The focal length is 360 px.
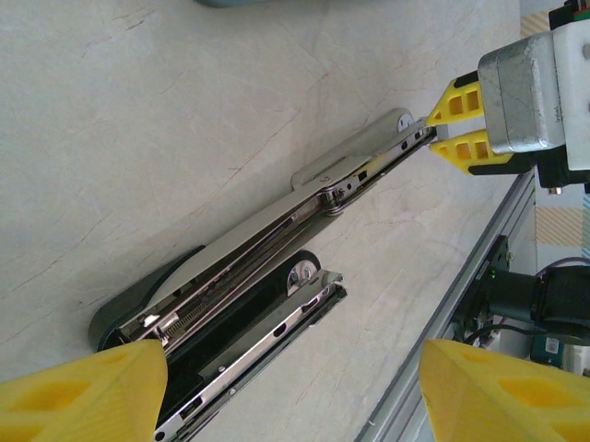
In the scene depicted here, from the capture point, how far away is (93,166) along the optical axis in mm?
144

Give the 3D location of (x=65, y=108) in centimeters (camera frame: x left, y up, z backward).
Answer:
(8.5, 4.3, -13.6)

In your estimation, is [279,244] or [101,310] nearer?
[101,310]

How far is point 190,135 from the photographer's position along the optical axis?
0.569ft

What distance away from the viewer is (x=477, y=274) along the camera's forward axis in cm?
47.8

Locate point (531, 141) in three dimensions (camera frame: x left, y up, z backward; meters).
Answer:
(-0.091, 0.031, -0.135)

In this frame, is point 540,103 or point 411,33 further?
point 411,33

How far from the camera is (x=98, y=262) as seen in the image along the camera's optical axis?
149 millimetres

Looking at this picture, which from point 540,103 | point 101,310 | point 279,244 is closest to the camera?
point 540,103

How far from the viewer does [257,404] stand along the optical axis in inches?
8.71

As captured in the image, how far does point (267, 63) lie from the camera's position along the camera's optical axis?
0.665 feet

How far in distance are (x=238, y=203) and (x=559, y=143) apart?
145 mm

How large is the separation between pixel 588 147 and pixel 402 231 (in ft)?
0.683

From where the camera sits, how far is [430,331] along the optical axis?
1.310ft

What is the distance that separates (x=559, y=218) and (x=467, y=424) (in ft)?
2.614

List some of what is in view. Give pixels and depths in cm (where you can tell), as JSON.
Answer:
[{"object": "stapler", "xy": [277, 267]}, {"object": "aluminium rail", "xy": [452, 290], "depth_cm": 43.5}]

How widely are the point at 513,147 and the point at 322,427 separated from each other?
0.234 m

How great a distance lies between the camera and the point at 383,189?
0.302 metres
